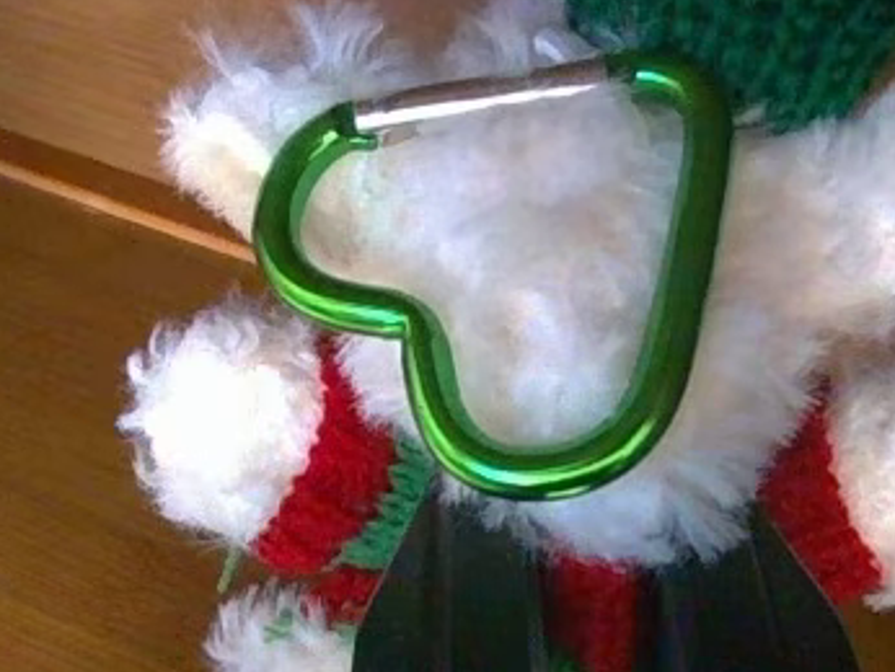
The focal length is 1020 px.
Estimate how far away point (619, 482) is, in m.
0.078
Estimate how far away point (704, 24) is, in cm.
7.9
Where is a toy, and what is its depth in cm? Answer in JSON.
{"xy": [521, 218], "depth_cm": 8.0}
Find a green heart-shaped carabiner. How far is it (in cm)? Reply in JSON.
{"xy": [549, 471], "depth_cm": 7.6}
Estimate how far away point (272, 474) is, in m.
0.092
